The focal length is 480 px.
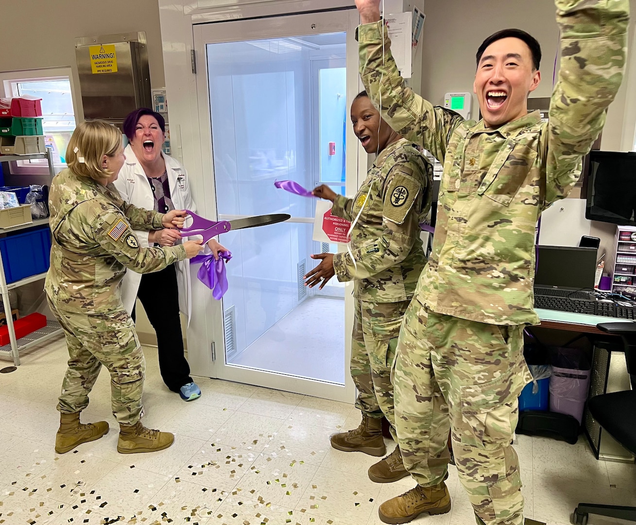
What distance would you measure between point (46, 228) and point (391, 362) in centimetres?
288

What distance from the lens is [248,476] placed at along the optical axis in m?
2.20

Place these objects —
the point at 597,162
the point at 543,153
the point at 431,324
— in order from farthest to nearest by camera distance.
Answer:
the point at 597,162
the point at 431,324
the point at 543,153

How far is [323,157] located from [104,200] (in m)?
1.17

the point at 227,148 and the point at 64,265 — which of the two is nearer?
the point at 64,265

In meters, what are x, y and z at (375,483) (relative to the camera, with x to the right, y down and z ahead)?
(0.26, 0.99, 2.15)

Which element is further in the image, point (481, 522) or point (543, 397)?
point (543, 397)

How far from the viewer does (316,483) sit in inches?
84.4

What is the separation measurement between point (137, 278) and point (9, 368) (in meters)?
1.48

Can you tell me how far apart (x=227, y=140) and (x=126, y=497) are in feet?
6.17

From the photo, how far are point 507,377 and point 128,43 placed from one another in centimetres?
291

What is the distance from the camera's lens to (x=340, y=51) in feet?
7.89

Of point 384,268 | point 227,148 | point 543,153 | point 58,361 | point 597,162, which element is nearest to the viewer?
point 543,153

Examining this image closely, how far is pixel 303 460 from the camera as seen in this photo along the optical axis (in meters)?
2.30

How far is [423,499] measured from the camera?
6.35 ft

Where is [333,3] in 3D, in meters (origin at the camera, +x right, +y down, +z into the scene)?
(0.07, -1.24, 2.30)

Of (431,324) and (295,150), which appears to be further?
(295,150)

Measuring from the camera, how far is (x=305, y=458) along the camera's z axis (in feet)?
7.59

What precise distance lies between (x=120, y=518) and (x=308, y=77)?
2.25 m

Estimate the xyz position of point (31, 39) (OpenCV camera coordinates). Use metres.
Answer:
(-2.03, -1.59, 3.43)

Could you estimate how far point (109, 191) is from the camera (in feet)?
7.31

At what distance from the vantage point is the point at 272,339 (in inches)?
122

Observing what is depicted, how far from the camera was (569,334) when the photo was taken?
2709 millimetres
